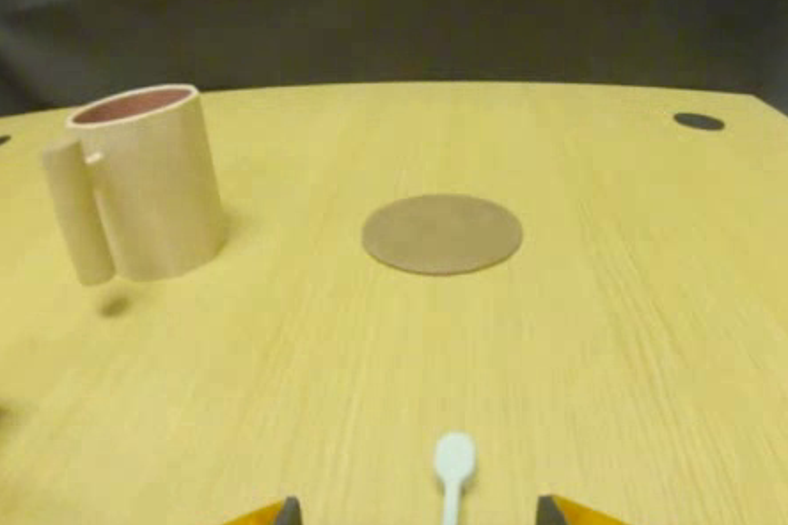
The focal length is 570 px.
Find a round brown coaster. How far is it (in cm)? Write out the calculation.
Location: (442, 235)
Edges: (362, 235), (520, 235)
Apparent size = 520 − 362 = 158 px
Physical size ≈ 9.3 cm
Distance = focal length × physical size ÷ apparent size = 570 × 9.3 ÷ 158 = 33.6 cm
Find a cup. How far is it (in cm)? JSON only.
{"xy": [126, 164], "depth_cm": 25.4}
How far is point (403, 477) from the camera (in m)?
0.182
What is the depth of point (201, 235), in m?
0.303
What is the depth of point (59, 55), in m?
0.671
